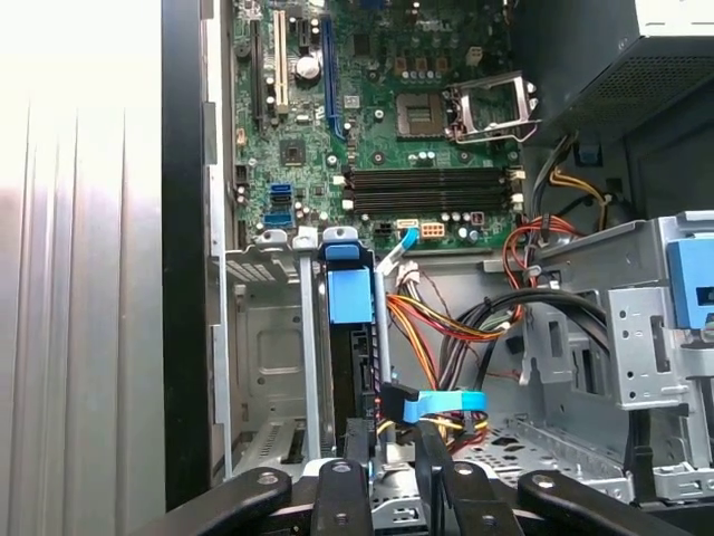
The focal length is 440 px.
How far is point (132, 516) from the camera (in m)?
0.341
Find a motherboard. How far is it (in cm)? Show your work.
Position in the image: (358, 125)
Endpoints: (235, 125), (498, 125)
Size in the image = 498 - 235 = 263 px
True size: about 22.0 cm
Distance from the camera = focal length * true size / size in the image = 440 * 22.0 / 263 = 36.8 cm
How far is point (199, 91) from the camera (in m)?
0.209
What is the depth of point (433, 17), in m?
0.396
